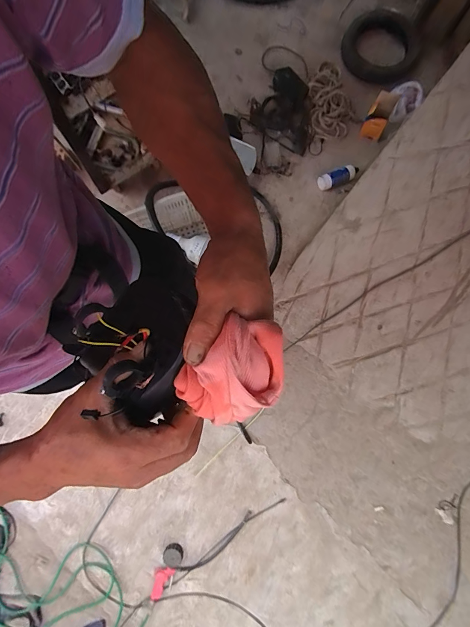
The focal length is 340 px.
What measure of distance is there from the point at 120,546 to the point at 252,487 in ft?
1.73

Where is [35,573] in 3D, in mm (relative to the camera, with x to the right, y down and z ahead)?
(-757, 986, 1273)

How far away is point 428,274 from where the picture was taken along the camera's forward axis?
134.6 centimetres

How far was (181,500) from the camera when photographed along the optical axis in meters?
1.26

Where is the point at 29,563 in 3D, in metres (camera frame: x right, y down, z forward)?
(-0.784, 0.954, 1.280)

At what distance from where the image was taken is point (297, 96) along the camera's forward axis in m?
1.59

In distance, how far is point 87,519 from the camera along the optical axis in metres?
1.25

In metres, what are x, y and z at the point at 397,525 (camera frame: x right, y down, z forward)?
(0.591, 0.771, 1.218)

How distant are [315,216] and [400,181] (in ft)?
1.16

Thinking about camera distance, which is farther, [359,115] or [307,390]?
[359,115]

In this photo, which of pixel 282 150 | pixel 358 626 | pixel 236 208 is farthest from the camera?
pixel 282 150

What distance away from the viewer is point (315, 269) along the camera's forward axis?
4.463 feet

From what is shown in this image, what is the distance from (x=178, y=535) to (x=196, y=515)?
0.314 feet

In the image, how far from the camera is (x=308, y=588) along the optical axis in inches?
47.01

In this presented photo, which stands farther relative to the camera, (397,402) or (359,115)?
(359,115)

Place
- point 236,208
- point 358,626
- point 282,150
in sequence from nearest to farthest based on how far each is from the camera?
1. point 236,208
2. point 358,626
3. point 282,150

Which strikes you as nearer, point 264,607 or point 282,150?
point 264,607

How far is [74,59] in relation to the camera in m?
0.30

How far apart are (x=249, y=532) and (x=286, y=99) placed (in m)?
1.85

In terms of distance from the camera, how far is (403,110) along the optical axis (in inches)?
63.50

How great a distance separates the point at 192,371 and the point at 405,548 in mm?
1387

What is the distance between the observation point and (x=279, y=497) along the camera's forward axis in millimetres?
1230

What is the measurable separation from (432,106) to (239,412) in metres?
1.62
